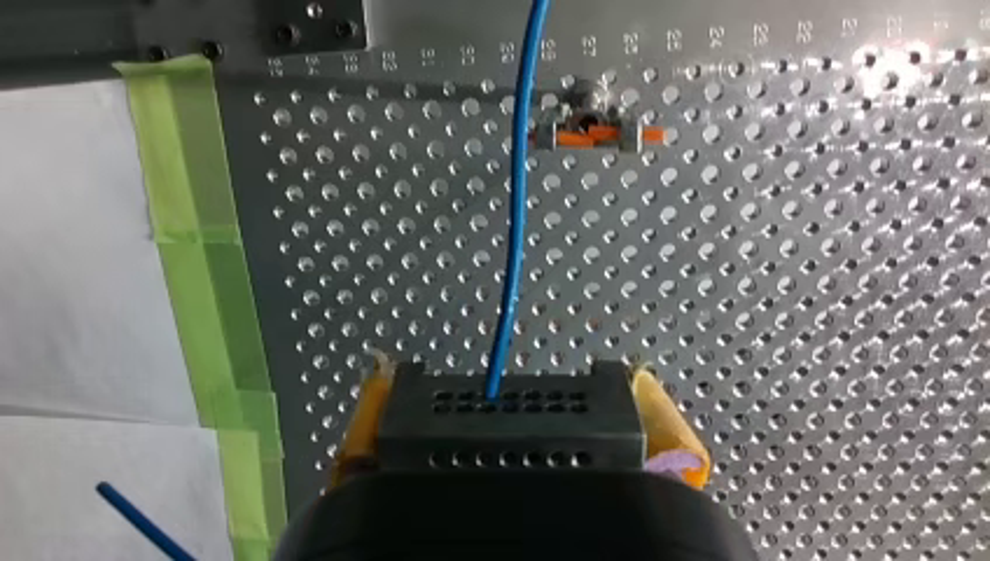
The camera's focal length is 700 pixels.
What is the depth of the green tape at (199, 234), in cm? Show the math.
True span ≈ 4.9 cm
Edges: (175, 315), (253, 298)
Span in the image = √((253 − 175)² + (315 − 298)²) = 80 px
Depth = focal length × true span ÷ span in the image = 700 × 4.9 ÷ 80 = 42.9 cm
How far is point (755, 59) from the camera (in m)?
0.337
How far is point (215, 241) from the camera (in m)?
0.397
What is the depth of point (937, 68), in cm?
32.9
